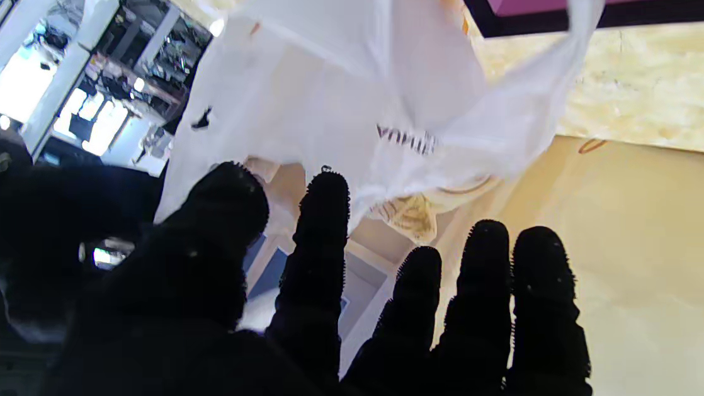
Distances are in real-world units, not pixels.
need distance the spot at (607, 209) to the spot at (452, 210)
Roughly 17.6 centimetres.
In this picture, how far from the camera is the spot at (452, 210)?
Depth: 47.1 centimetres.
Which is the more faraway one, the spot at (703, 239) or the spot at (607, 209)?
The spot at (607, 209) lies farther out.
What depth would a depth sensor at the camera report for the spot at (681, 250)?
The camera is 30.5 centimetres from the spot at (681, 250).
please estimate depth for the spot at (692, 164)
32.2 centimetres from the camera.
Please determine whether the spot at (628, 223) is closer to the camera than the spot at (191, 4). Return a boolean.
True
